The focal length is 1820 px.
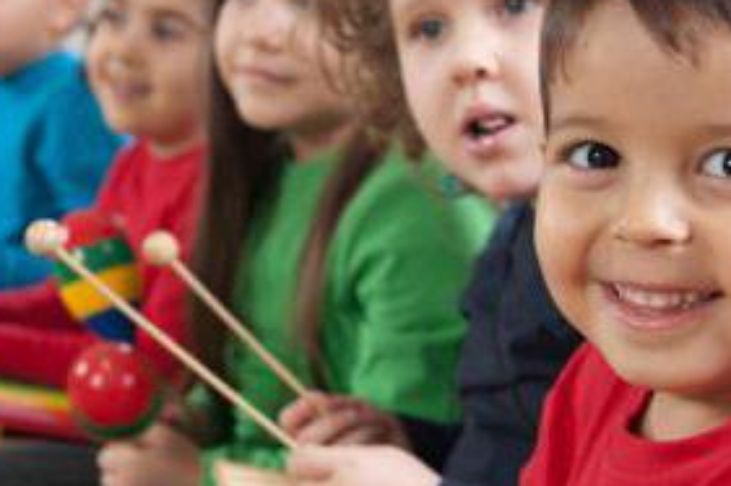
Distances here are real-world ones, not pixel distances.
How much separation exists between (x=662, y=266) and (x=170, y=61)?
959 mm

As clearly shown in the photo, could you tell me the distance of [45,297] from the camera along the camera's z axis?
66.0 inches

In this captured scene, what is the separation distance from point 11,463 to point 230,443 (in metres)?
0.19

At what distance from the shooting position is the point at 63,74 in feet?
6.33

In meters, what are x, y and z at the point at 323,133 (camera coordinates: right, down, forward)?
(-0.03, -0.09, 1.45)

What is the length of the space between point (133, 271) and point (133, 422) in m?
0.15

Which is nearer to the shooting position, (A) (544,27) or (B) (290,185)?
(A) (544,27)

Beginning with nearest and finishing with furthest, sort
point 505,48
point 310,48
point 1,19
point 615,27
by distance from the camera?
point 615,27
point 505,48
point 310,48
point 1,19

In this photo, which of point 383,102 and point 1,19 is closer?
point 383,102

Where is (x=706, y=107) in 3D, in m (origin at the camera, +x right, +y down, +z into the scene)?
(0.13, -0.05, 0.68)

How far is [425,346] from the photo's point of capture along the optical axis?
1.22m

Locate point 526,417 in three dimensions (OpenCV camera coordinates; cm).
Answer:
(9, 10, 106)

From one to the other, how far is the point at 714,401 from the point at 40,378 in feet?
3.04

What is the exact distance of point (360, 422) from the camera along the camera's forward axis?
115 cm

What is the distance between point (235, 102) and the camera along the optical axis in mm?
1448

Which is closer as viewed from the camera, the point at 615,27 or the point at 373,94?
the point at 615,27

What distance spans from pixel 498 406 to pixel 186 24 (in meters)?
0.65

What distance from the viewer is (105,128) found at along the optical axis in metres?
1.87

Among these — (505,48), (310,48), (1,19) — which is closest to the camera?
(505,48)

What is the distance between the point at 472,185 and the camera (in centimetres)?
113

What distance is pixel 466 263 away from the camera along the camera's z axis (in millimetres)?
1240

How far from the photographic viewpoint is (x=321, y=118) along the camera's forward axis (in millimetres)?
1424

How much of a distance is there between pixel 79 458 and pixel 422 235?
0.43 meters
